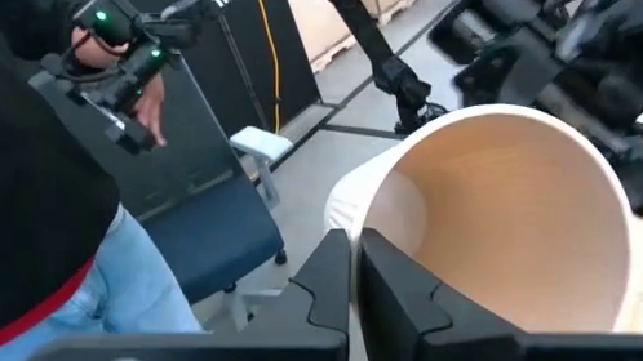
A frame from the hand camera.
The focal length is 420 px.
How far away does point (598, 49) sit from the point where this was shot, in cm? 22.1 cm or so.
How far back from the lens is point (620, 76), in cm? About 22.1 cm from the camera.
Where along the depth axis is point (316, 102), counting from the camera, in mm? Estimated at 3178 mm.
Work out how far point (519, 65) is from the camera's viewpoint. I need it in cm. Point (519, 65) sits about 21.7 cm away.
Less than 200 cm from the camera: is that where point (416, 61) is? no
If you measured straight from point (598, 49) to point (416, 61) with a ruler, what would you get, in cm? ~316.7 cm
